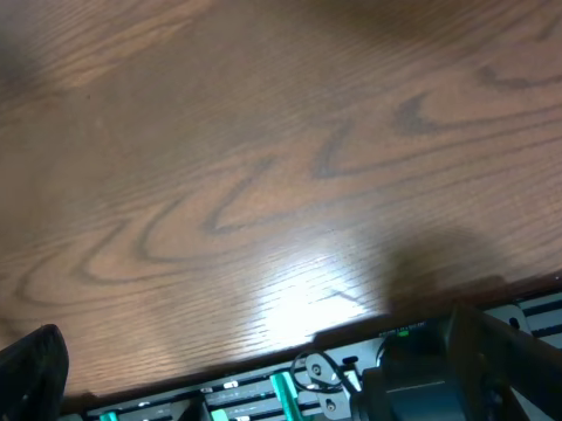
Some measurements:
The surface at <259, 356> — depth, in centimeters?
42.5 cm
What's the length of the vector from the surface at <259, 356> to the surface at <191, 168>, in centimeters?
22.5 cm
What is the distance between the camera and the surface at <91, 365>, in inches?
18.6 in
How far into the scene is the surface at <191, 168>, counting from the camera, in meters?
0.428 m
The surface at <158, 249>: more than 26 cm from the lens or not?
yes
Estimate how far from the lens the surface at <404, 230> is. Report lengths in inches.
15.2 in
